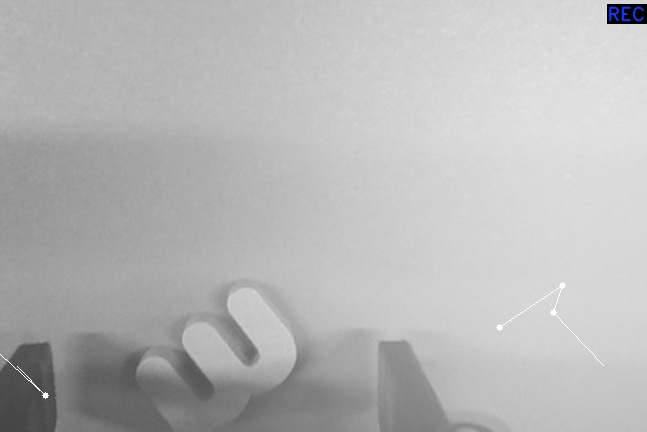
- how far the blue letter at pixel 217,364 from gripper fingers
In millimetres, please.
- Approx. 10 mm
